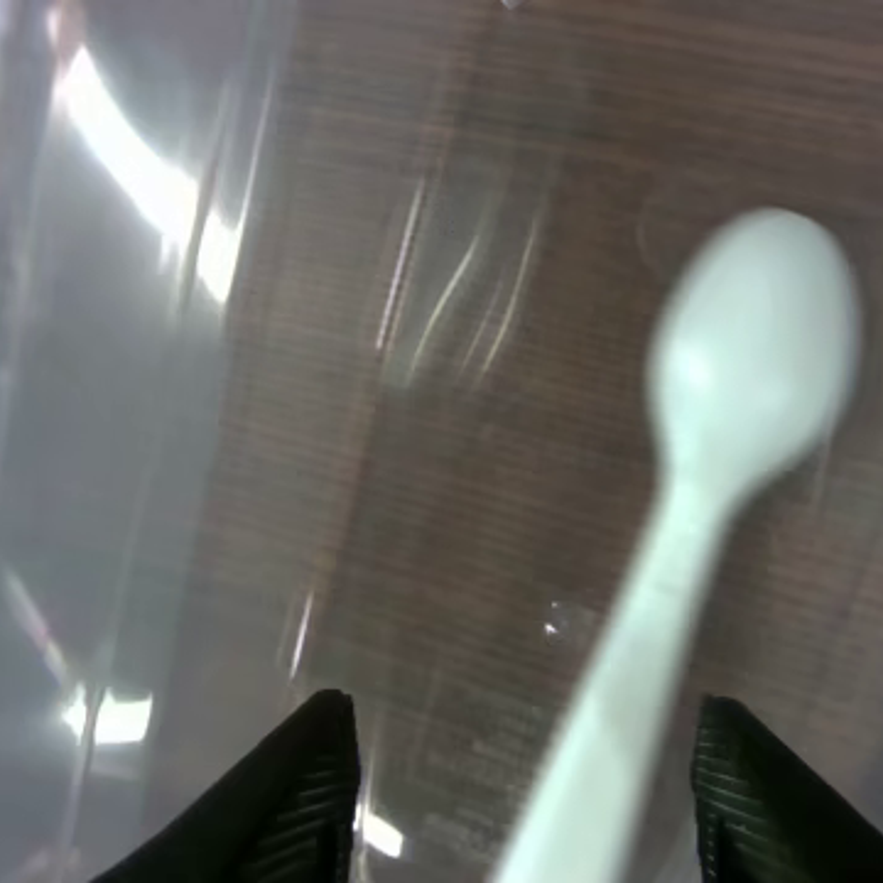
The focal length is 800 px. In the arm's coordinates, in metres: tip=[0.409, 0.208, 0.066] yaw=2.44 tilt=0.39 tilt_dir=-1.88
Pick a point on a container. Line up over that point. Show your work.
Container: pixel (219, 266)
Where the gripper would land: (581, 581)
Offset right in the image ≈ -0.081 m
Offset up in the image ≈ 0.068 m
Image right, in the arm's axes = (cos(yaw), sin(yaw)) = (cos(2.44), sin(2.44)) = (-0.764, 0.645)
Image up, in the arm's axes = (-sin(yaw), cos(yaw)) = (-0.645, -0.764)
Move = offset right * image right + offset up * image up = -0.081 * (-0.764, 0.645) + 0.068 * (-0.645, -0.764) = (0.018, -0.104) m
New position = tip + move = (0.409, 0.208) + (0.018, -0.104) = (0.427, 0.104) m
Distance to move = sqrt(0.018^2 + (-0.104)^2) = 0.106 m
Lined up to begin with (within 0.02 m)? 0.106 >= 0.02, so no
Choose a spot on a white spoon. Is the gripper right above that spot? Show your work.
White spoon: pixel (754, 364)
Where the gripper would land: (581, 581)
Offset right in the image ≈ 0.034 m
Offset up in the image ≈ 0.045 m
Image right, in the arm's axes = (cos(yaw), sin(yaw)) = (cos(2.44), sin(2.44)) = (-0.764, 0.645)
Image up, in the arm's axes = (-sin(yaw), cos(yaw)) = (-0.645, -0.764)
Move = offset right * image right + offset up * image up = 0.034 * (-0.764, 0.645) + 0.045 * (-0.645, -0.764) = (-0.055, -0.012) m
New position = tip + move = (0.409, 0.208) + (-0.055, -0.012) = (0.354, 0.196) m
Distance to move = sqrt((-0.055)^2 + (-0.012)^2) = 0.056 m
Lined up (within 0.02 m)? 0.056 >= 0.02, so no
